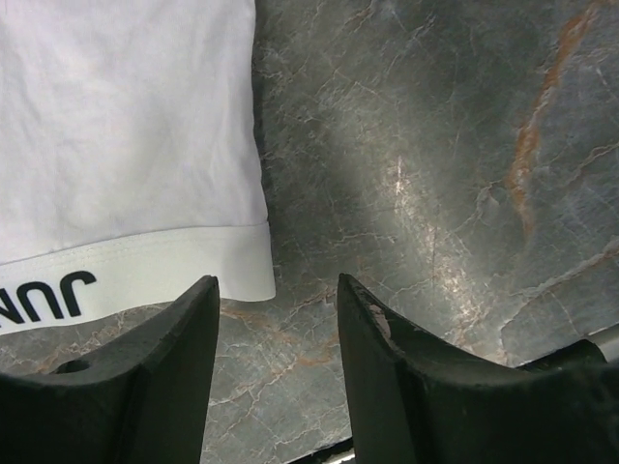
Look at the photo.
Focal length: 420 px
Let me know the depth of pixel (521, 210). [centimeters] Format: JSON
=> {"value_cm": 16.1}
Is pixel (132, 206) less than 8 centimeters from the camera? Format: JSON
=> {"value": false}
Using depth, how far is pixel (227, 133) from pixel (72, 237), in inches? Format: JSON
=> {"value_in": 3.1}
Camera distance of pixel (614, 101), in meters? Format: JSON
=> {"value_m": 0.152}
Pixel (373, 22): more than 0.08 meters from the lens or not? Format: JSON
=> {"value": true}
